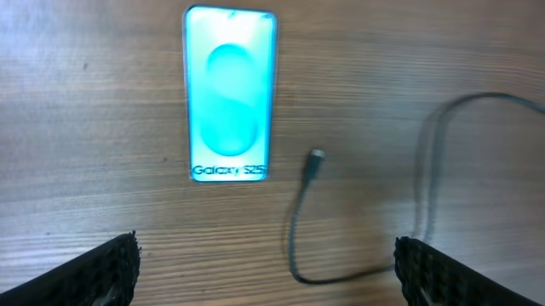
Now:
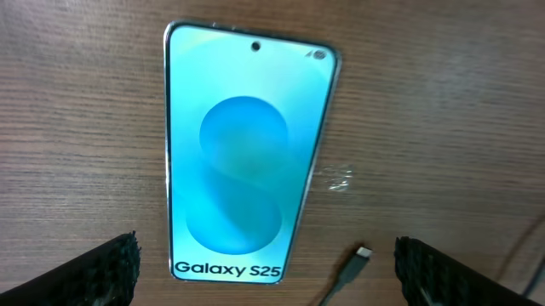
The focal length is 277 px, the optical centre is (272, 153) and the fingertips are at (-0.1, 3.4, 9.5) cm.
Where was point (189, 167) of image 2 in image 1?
[200, 91]
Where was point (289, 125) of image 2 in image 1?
[255, 60]
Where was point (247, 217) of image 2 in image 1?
[237, 125]
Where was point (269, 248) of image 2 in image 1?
[253, 149]
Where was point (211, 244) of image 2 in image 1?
[217, 148]
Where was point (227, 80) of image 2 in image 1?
[219, 34]
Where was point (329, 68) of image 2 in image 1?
[273, 24]
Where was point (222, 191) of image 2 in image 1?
[221, 107]
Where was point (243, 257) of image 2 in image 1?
[237, 157]
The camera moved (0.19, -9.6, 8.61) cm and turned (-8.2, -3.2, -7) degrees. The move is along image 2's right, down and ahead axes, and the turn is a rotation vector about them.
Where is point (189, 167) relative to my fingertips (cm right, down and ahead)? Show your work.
Match in image 1: (200, 91)
Lens distortion: small
Without the rotation = (200, 91) rotated by (8.2, 3.2, 7) degrees = (224, 41)
Shift in y = 41 - 167 = -126 px
Pixels from centre = 41 - 153 = -112 px
Depth = (focal length * move down - pixels from centre * move ahead) / shift = (277 * (-9.6) - (-112) * 8.61) / (-126) = (-2659.2 - (-964.32)) / (-126) = -1694.88 / (-126) = 13.5 cm
Right of the camera = (x - centre x) * depth / focal length = (189 - 272) * 13.5 / 277 = -4.0 cm
Down from the camera = (y - centre y) * depth / focal length = (167 - 153) * 13.5 / 277 = 0.7 cm
Offset = (right, down, depth) - fingertips = (-4.0, 0.7, 13.5) - (-0.1, 3.4, 9.5) = (-3.9, -2.7, 4.0) cm
Would closing now pinch that exact spot? no
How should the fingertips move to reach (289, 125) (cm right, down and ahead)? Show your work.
Match in image 1: (255, 60)
Lens distortion: small
Without the rotation = (255, 60) rotated by (8.2, 3.2, 7) degrees = (285, 13)
Shift in y = 13 - 125 = -112 px
Pixels from centre = 13 - 153 = -140 px
Depth = (focal length * move down - pixels from centre * move ahead) / shift = (277 * (-9.6) - (-140) * 8.61) / (-112) = (-2659.2 - (-1205.4)) / (-112) = -1453.8 / (-112) = 13.0 cm
Right of the camera = (x - centre x) * depth / focal length = (289 - 272) * 13.0 / 277 = 0.8 cm
Down from the camera = (y - centre y) * depth / focal length = (125 - 153) * 13.0 / 277 = -1.3 cm
Offset = (right, down, depth) - fingertips = (0.8, -1.3, 13.0) - (-0.1, 3.4, 9.5) = (0.9, -4.7, 3.5) cm
Would closing now pinch that exact spot? no
